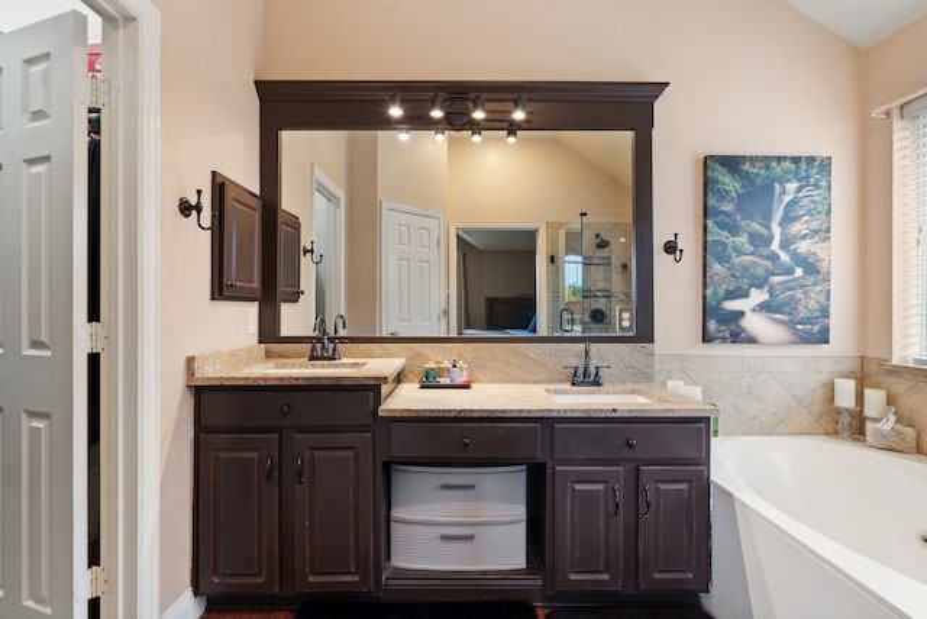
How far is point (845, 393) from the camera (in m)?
2.371
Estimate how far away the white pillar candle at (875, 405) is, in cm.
228.3
